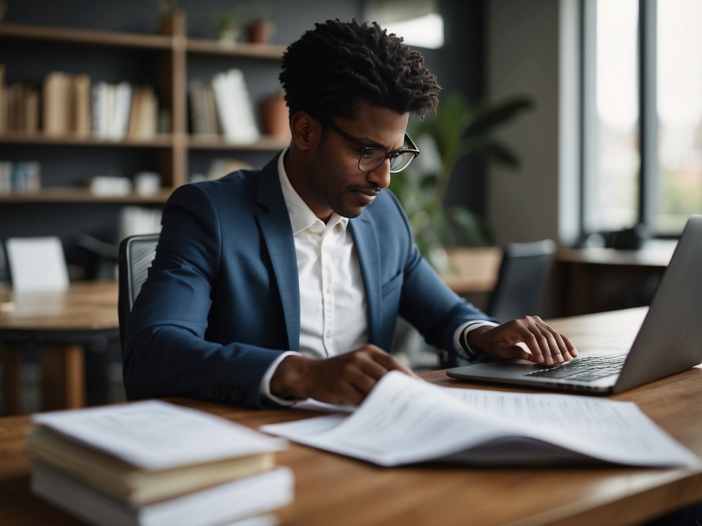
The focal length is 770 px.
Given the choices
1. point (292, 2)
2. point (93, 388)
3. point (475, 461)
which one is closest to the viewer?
point (475, 461)

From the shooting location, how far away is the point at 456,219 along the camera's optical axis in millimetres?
5407

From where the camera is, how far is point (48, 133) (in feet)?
14.2

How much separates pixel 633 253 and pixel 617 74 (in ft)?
5.05

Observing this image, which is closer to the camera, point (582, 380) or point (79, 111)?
point (582, 380)

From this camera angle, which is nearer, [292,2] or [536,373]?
[536,373]

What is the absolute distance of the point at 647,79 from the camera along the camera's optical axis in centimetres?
502

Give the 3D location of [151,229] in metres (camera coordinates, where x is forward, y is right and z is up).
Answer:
(4.71, -1.22, 0.20)

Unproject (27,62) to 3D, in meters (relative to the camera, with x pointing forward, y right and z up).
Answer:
(4.50, -1.90, 1.17)

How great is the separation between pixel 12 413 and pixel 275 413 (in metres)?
2.26

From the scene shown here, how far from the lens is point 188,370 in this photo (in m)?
1.05

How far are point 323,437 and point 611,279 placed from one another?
3.84 meters

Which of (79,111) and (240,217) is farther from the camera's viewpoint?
(79,111)

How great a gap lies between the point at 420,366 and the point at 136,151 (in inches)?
111

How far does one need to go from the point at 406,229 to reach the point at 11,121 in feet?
11.1

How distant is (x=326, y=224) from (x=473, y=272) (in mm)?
2156

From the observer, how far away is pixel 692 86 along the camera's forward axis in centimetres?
476

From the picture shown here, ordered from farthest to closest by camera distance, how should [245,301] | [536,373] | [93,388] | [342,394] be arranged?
[93,388]
[245,301]
[536,373]
[342,394]

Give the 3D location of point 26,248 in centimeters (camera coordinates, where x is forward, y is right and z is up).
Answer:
(320, -135, 6)

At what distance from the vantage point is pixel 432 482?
71 centimetres

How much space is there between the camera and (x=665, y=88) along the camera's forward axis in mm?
4955

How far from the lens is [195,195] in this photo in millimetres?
1376

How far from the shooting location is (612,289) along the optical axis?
4368 millimetres
